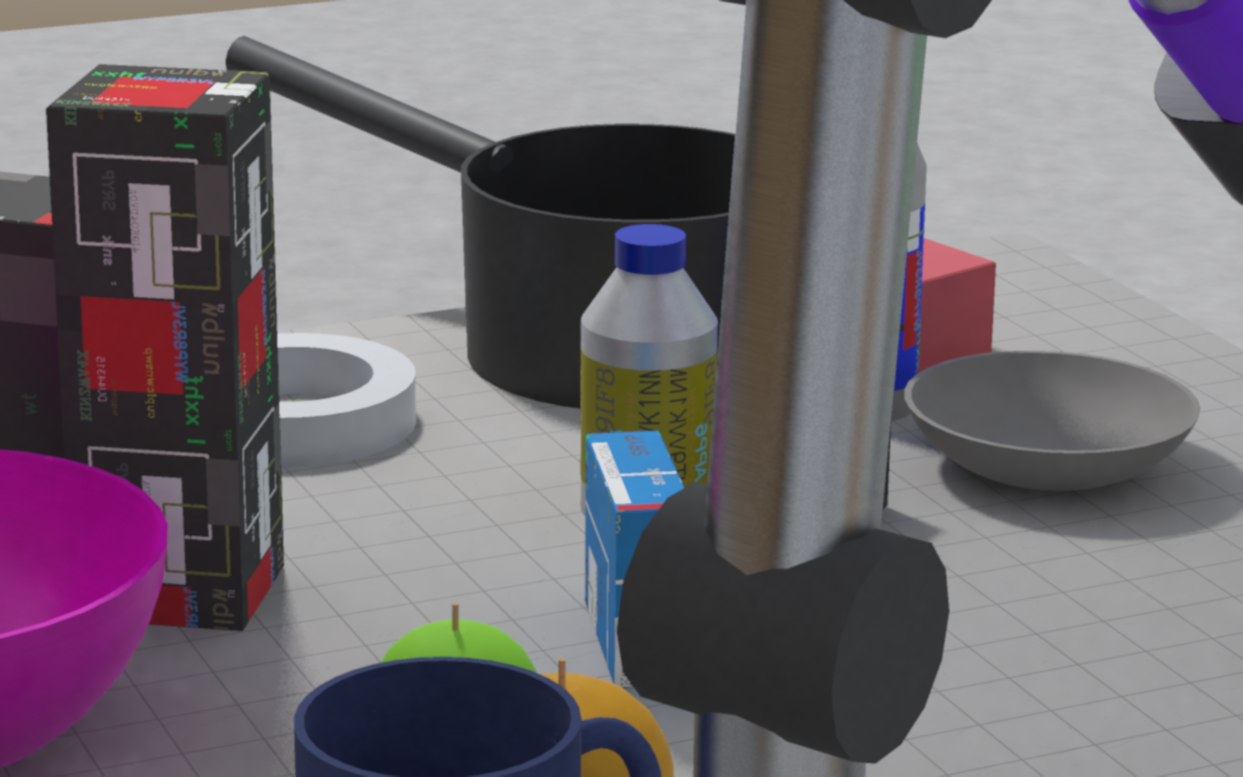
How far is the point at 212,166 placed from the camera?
121.8cm

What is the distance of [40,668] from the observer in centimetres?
110.6

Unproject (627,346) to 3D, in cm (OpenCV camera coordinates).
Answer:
(0.3, -1.8, 135.6)

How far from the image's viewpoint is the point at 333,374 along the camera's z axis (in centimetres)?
153.4

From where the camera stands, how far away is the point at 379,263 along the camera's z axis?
4.449m

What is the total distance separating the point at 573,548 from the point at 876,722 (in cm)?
48.7

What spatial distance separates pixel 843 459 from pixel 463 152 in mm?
764

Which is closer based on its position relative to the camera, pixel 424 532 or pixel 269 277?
pixel 269 277

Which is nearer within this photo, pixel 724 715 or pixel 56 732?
pixel 724 715

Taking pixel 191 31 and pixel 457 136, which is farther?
pixel 191 31

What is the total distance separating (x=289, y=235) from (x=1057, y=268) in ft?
9.587

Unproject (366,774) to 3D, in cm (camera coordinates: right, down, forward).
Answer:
(-7.4, 11.2, 93.2)

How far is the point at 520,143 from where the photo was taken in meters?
1.622

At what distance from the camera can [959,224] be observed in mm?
4644

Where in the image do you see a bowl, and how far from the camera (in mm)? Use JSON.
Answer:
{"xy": [1051, 417], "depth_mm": 1499}

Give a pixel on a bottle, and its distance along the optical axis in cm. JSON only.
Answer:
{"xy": [651, 353], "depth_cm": 135.5}

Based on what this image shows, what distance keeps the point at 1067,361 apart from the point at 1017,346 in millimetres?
109

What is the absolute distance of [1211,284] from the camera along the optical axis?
14.431 feet

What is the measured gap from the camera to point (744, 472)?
0.877 m
